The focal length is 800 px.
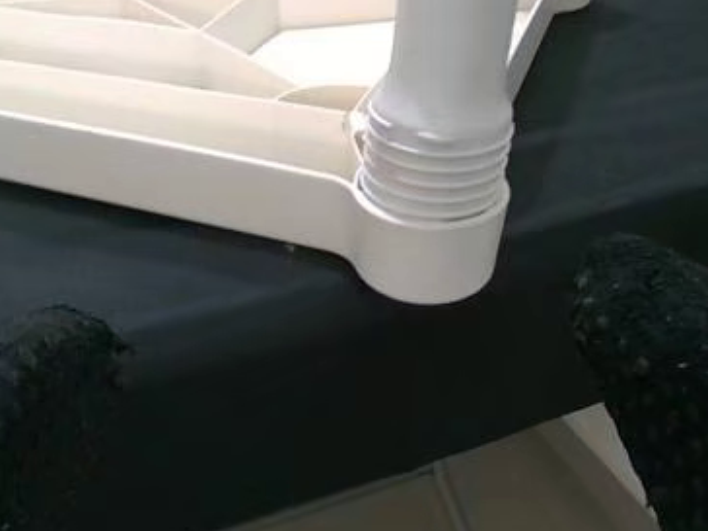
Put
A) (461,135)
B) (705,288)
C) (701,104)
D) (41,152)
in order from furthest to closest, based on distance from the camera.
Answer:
1. (701,104)
2. (41,152)
3. (461,135)
4. (705,288)

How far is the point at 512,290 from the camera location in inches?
12.79

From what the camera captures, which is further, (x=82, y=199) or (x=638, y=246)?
(x=82, y=199)

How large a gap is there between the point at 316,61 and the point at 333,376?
0.212 metres

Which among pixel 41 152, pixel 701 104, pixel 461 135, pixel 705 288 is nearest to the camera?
pixel 705 288

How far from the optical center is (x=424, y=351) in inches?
12.57

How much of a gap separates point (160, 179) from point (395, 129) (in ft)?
0.369

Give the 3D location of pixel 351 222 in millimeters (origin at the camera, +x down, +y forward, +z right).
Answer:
(-15, 285, -2)

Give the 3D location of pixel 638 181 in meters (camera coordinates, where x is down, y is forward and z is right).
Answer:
(-0.037, 0.357, 0.123)

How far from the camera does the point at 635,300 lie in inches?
3.46

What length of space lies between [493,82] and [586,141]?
15.8 centimetres

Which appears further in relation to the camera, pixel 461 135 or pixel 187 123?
pixel 187 123

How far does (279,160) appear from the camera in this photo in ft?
1.084

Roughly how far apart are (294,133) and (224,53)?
9.3 cm

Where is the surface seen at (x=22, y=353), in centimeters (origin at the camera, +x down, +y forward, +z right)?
(0.9, 7.7, -3.3)

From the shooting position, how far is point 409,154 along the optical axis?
0.828 feet

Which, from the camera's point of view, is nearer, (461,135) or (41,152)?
(461,135)

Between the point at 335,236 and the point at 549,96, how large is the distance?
192 millimetres

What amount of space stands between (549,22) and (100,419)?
1.632 ft

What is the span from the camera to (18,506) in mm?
71

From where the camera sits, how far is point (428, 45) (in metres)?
0.235

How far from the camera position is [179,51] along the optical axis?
0.415m

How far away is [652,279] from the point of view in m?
0.087
